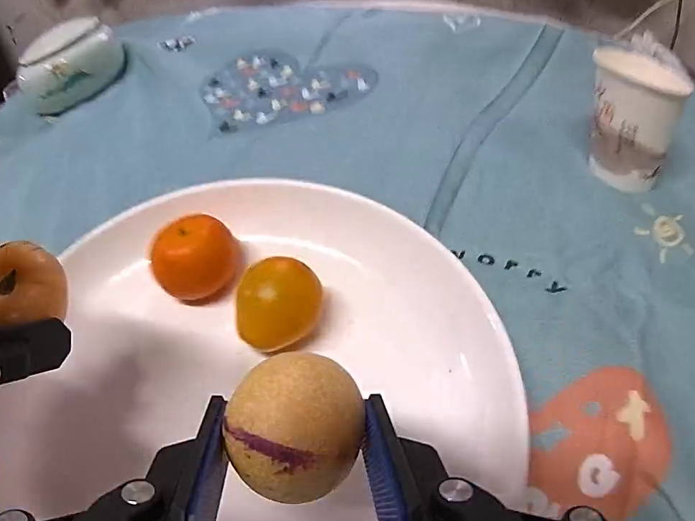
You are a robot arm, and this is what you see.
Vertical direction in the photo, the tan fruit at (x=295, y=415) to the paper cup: up.
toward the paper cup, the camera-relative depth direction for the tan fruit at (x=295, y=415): farther
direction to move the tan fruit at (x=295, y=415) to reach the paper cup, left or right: right
